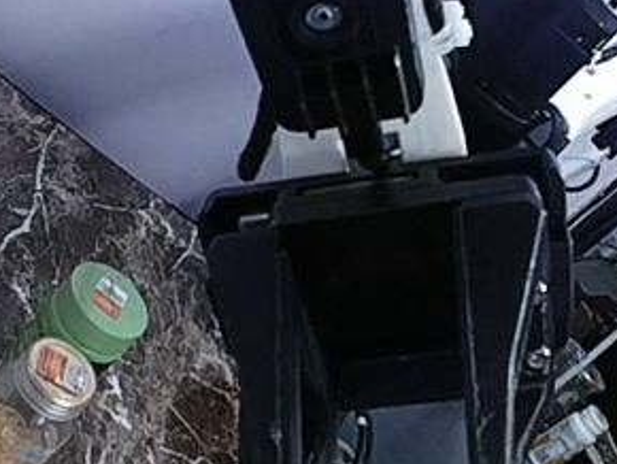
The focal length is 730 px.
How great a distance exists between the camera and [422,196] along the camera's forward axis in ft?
0.593

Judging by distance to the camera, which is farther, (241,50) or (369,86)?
(241,50)

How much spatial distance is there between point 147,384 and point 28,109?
282 millimetres

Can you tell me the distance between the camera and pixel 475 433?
0.136 metres

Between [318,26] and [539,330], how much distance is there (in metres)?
0.101

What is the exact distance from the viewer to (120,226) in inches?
24.55

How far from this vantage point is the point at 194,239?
0.701 m

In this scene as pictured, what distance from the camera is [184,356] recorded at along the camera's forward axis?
567mm

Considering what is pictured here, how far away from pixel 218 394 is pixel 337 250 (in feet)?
1.334

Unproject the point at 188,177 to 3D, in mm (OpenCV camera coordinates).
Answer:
(-128, -57, 772)

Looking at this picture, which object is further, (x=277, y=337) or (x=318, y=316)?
(x=318, y=316)

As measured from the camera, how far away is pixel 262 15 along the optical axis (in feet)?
0.477

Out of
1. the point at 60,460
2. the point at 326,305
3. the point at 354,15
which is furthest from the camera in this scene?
the point at 60,460

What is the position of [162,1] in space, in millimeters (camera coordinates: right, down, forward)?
(-143, -219, 670)

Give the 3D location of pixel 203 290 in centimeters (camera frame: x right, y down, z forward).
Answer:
(-9.5, 5.3, 65.4)

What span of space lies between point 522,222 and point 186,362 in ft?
1.438

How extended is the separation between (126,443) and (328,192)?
0.328 m

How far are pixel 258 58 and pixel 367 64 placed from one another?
0.024m

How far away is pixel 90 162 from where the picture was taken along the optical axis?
25.66 inches

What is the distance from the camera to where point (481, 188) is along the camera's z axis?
0.590 ft

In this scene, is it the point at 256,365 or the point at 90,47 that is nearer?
the point at 256,365

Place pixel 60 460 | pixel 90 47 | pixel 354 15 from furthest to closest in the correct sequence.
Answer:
pixel 90 47, pixel 60 460, pixel 354 15

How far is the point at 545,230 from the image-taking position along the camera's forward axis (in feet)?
0.543
